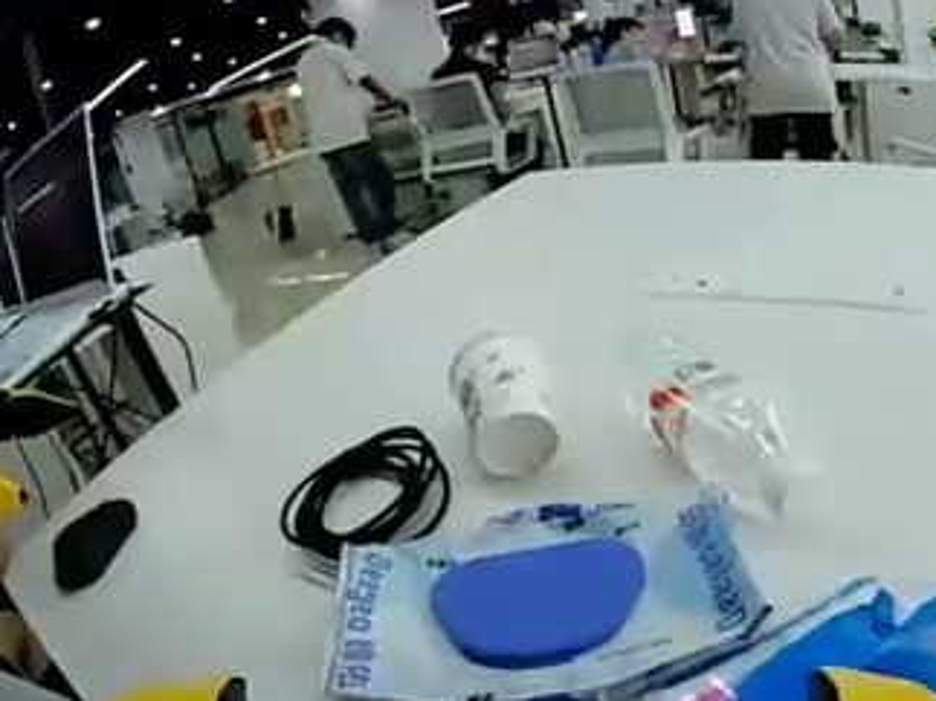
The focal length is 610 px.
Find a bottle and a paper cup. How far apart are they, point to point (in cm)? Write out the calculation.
Bottle: pixel (714, 421), depth: about 32.7 cm
Paper cup: pixel (499, 375), depth: about 38.6 cm
Offset across the image: about 12.3 cm
Depth offset = 38.6 - 32.7 = 5.9 cm
Straight-line distance = sqrt(offset across the image^2 + depth offset^2) = sqrt(12.3^2 + 5.9^2) = 13.6 cm
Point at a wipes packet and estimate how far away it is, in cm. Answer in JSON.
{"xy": [699, 606], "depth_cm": 26.5}
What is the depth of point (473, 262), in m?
0.78
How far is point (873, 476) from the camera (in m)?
0.31
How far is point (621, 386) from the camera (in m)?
0.45
